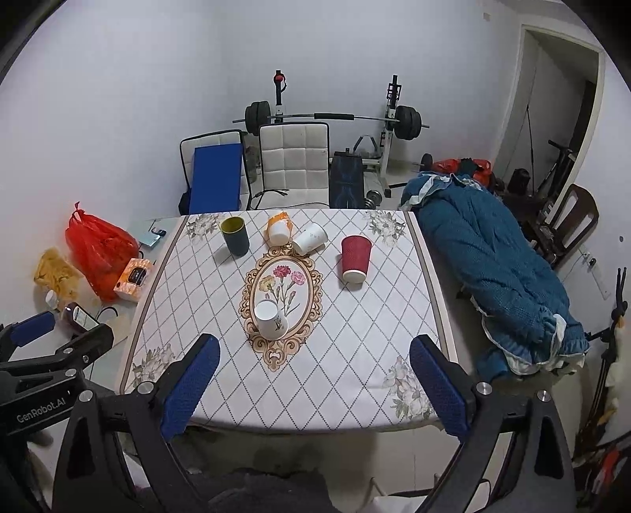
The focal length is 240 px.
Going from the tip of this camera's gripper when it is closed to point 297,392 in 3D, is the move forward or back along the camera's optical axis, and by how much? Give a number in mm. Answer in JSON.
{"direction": "forward", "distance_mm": 316}

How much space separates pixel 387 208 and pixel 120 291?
6.543ft

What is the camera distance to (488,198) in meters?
1.435

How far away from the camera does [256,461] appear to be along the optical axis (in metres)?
0.814

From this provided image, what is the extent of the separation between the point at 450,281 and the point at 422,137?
1.591 m

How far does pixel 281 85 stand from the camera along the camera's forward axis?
164.9 cm

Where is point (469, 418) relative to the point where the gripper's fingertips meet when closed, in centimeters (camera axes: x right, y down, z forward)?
(5.0, 1.3, -7.2)

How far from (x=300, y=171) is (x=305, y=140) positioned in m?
0.214

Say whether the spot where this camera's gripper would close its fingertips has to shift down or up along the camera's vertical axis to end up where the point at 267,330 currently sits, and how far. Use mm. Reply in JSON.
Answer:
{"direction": "down", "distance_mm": 90}

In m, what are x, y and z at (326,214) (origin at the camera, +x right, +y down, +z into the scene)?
(0.031, -0.173, 0.779)

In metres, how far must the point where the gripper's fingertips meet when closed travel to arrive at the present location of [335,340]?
0.408

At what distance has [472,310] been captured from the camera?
1.306m

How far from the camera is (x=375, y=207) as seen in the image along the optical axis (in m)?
1.967

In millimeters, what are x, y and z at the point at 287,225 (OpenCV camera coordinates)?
(-82, -118, 670)

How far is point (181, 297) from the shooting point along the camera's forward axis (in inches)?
23.31

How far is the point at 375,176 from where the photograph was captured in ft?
7.604

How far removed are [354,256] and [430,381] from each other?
49.9 cm

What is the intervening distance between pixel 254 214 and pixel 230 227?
0.171 metres

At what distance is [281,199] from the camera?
58.23 inches

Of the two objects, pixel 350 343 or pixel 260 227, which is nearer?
pixel 350 343

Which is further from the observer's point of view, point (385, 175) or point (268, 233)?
point (385, 175)

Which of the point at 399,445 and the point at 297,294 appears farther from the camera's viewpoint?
the point at 399,445

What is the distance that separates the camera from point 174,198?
1.238 m

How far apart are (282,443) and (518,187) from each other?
346.4cm

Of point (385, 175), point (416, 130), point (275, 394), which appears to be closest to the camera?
point (275, 394)

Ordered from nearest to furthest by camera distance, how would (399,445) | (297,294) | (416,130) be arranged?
(297,294) → (399,445) → (416,130)

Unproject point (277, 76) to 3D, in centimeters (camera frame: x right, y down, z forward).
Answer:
(-33.0, -160.1, 154.2)
